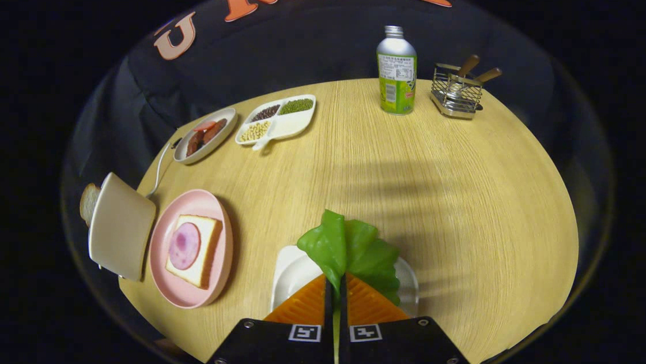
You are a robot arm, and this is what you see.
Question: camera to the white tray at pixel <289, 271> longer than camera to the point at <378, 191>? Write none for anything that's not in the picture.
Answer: No.

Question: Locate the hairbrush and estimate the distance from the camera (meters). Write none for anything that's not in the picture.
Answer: none

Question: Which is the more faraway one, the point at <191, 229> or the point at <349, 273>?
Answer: point at <191, 229>

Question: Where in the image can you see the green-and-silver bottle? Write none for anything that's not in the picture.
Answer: <396, 70>

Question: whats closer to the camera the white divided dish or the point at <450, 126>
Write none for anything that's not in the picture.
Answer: point at <450, 126>

